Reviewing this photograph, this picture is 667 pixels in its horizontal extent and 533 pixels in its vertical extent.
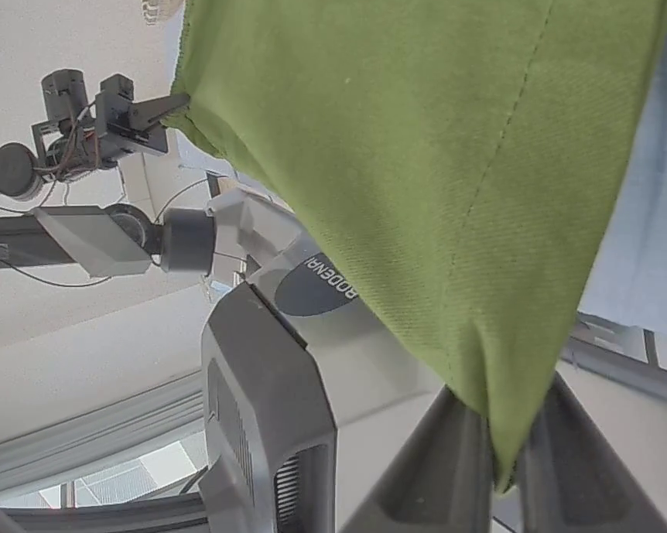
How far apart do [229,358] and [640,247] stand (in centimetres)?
22.5

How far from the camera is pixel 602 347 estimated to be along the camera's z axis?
0.455ft

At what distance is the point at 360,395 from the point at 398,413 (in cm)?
2.0

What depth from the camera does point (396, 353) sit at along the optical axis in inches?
8.19

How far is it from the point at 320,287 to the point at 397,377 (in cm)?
8.7

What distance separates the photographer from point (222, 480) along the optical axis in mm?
276

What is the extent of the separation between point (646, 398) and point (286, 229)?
1.132ft

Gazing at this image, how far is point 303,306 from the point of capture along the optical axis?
0.845 ft

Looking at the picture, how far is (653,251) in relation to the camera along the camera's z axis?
10.0 cm

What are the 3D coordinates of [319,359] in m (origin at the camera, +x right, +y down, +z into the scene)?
(-0.008, 0.047, 0.214)

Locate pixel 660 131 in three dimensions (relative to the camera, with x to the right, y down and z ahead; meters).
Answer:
(0.089, -0.035, 0.081)

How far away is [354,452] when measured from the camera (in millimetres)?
201

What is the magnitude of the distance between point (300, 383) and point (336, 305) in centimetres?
5.2

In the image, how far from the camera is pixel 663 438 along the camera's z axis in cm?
11.5

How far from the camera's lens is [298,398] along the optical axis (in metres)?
0.209

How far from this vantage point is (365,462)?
7.96 inches

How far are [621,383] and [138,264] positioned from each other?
1.596ft

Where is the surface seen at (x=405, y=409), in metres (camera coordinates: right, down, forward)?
(0.031, 0.070, 0.196)
